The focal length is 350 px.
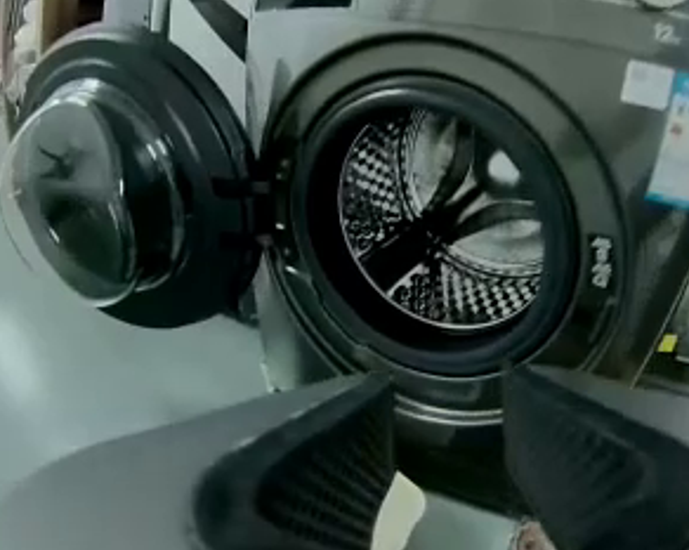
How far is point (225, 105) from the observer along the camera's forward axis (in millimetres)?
442

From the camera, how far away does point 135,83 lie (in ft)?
1.361

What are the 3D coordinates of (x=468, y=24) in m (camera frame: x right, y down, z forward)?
(0.102, -0.222, 0.251)

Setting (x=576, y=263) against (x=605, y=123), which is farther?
(x=576, y=263)

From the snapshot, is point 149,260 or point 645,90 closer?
point 645,90

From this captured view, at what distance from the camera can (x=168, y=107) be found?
427 millimetres

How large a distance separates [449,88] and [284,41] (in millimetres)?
236

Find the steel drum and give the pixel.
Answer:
(444,199)

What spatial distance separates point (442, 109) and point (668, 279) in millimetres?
283

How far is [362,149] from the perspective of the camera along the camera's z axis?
505 mm

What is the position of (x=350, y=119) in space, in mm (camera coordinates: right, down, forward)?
(1, -179, 392)

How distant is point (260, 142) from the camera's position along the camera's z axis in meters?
0.484

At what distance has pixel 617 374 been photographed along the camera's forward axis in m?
0.327

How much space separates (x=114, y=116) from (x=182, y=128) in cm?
9.4

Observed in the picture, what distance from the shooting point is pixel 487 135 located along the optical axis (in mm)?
301

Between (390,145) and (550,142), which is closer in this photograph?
(550,142)

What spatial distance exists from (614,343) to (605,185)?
6.98 inches

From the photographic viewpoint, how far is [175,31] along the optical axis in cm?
65.9
